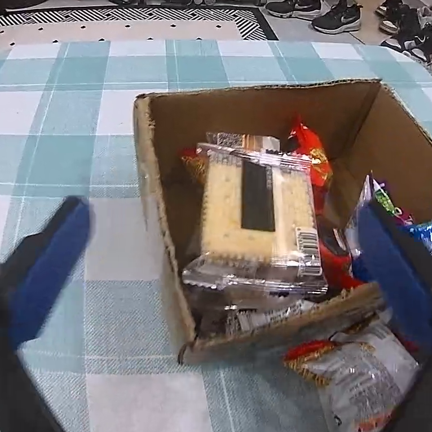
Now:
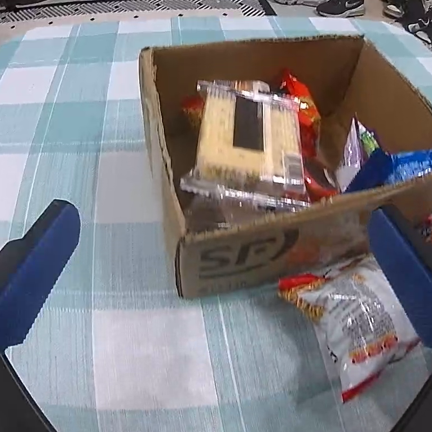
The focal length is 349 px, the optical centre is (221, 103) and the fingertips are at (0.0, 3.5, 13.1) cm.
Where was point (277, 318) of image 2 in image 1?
[280, 383]
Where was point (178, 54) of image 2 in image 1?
[177, 103]
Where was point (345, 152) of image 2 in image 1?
[357, 210]
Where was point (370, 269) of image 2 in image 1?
[379, 336]
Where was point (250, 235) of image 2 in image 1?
[263, 336]
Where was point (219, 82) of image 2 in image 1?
[223, 139]
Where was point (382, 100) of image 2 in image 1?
[396, 149]
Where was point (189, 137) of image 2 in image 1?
[187, 190]
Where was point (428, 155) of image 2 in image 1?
out of view
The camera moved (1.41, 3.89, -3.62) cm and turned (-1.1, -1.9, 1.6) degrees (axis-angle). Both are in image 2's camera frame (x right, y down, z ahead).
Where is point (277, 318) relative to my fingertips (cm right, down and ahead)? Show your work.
Same point in image 1: (280, 383)
Lens distortion: too large to triangulate
Depth ~ 25.2 cm
Right of the camera ~ 4.8 cm
Down from the camera ~ 18.2 cm
From the fingertips = (right, down, depth) - fingertips = (4.8, 18.2, 25.2) - (0.0, 3.5, 13.1) = (4.8, 14.7, 12.1) cm
Between the fingers? no
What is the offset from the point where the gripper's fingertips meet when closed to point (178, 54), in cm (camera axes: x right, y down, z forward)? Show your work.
Same point in image 1: (177, 103)
Lens distortion: small
With the camera's turn undone = (177, 103) rotated by (1.1, 1.9, -1.6) degrees = (189, 97)
Parallax in y = 97 - 54 = 43 px
Pixels from centre = 97 - 103 = -6 px
Depth = (focal length * move down - pixels from centre * move ahead) / parallax = (349 * 3.89 - (-6) * (-3.62)) / 43 = (1357.61 - 21.72) / 43 = 1335.89 / 43 = 31.1 cm
Right of the camera = (x - centre x) * depth / focal length = (178 - 221) * 31.1 / 349 = -3.8 cm
Down from the camera = (y - centre y) * depth / focal length = (54 - 103) * 31.1 / 349 = -4.4 cm
From the fingertips = (right, down, depth) - fingertips = (-3.8, -4.4, 31.1) - (0.0, 3.5, 13.1) = (-3.8, -7.9, 18.0) cm
Between the fingers? no
